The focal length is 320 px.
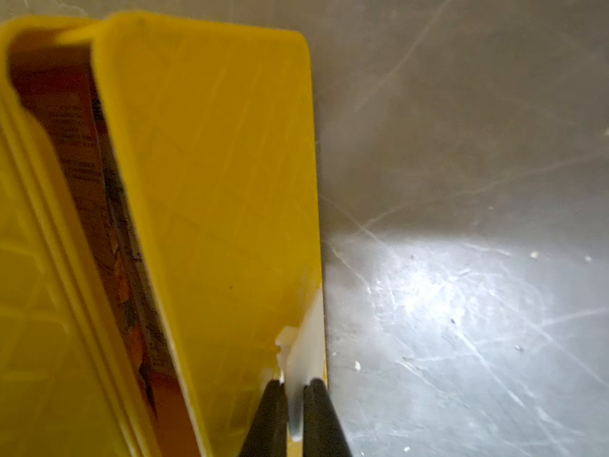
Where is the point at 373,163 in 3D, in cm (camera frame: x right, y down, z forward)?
(2.3, -2.0, 10.8)

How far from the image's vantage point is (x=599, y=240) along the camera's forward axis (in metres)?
0.091

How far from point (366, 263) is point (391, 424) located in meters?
0.078

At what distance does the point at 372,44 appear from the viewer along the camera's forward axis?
93mm

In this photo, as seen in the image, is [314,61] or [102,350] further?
[314,61]

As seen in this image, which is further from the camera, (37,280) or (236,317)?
(236,317)

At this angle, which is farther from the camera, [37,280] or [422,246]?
[422,246]

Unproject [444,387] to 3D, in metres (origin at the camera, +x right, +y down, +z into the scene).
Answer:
(0.054, 0.057, 0.133)

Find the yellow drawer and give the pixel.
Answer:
(217, 201)

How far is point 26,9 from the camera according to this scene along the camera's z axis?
5.93 inches

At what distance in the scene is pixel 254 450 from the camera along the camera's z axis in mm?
72

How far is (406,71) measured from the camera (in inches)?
3.66

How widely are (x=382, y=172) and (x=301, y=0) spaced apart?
0.184 ft

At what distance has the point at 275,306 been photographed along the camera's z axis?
0.099m

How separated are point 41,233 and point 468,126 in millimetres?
104

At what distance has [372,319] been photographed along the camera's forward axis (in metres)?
0.135

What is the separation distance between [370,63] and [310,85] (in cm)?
1.9

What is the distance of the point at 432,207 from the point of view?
10.6cm
